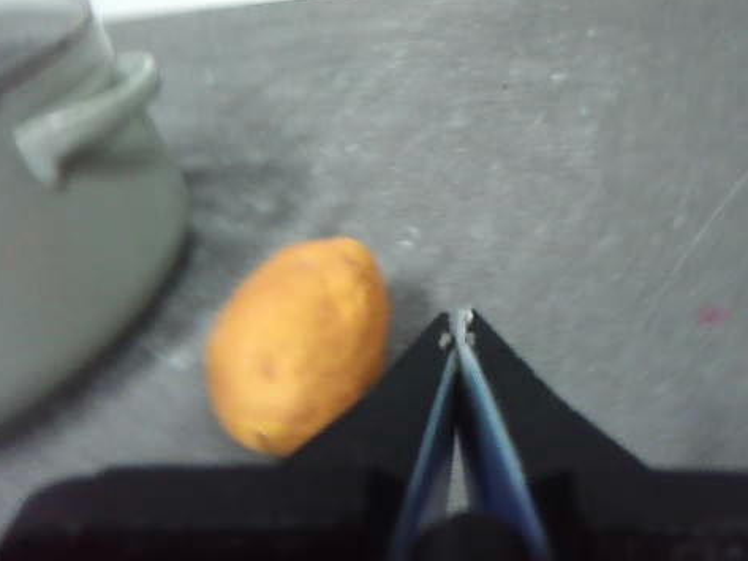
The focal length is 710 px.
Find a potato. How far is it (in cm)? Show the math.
Location: (296, 342)
Edges: (211, 410), (382, 274)
Size in pixels = √((382 − 211)² + (410 − 274)²) = 218 px
True size ≈ 8.1 cm
Distance = focal length × true size / size in pixels = 710 × 8.1 / 218 = 26.4 cm
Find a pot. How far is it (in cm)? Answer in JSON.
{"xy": [43, 210], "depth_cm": 29.1}
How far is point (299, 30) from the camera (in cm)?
72.8
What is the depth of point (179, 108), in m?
0.611
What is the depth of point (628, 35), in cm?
55.5
